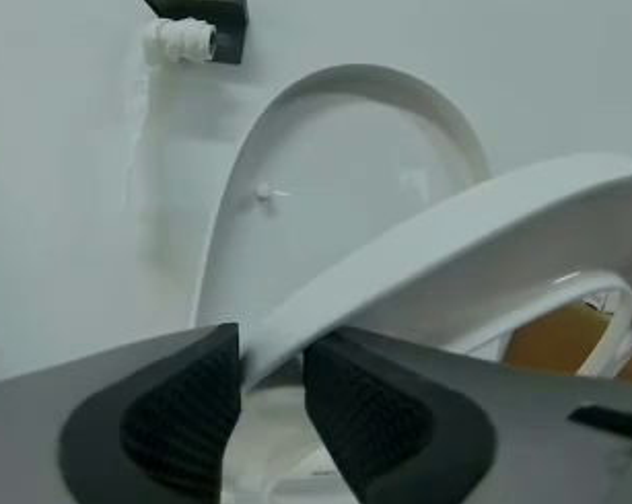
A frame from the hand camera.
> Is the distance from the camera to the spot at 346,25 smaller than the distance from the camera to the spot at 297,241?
Nope
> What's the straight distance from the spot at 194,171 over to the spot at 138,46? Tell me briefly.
Looks like 0.263 m.
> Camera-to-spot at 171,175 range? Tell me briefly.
Around 0.512 m.
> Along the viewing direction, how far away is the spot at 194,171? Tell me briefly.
The camera is 0.515 m from the spot at 194,171.
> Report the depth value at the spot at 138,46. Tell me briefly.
Estimated at 0.420 m.
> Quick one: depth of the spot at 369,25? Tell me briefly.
I'd say 0.479 m.
